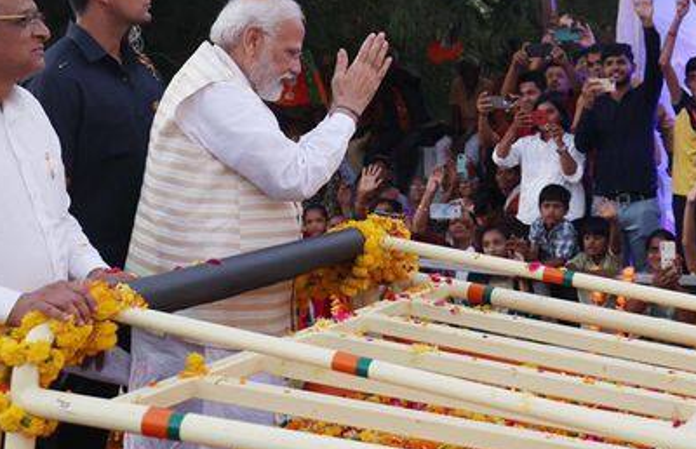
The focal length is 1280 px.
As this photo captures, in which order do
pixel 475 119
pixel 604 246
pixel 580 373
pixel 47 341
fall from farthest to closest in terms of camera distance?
pixel 475 119 → pixel 604 246 → pixel 580 373 → pixel 47 341

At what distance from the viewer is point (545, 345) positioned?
3040mm

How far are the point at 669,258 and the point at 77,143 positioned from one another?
3642mm

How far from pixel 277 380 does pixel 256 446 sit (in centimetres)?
137

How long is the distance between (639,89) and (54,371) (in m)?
6.29

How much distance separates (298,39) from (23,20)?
0.89 m

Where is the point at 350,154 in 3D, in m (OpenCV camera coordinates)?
(0.02, -0.60, 10.97)

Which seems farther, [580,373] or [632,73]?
[632,73]

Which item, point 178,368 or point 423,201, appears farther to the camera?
point 423,201

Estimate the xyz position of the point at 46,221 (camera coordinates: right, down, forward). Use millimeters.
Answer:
(-670, -8, 2941)

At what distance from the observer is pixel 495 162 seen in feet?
28.7

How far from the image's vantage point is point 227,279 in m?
2.77

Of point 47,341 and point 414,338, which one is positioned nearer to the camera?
point 47,341

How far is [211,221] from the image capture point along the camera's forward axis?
343 centimetres

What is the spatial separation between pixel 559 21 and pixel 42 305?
295 inches

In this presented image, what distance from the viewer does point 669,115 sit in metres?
8.08

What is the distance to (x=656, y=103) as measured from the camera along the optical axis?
7.99m

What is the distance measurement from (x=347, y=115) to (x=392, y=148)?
23.2 ft

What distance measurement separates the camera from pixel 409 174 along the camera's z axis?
10.2m

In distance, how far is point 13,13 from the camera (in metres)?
2.88

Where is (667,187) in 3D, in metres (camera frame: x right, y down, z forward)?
(2.05, -0.24, 8.14)

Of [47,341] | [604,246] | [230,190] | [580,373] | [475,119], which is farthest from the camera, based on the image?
[475,119]

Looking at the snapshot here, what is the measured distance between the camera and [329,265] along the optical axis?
3247mm
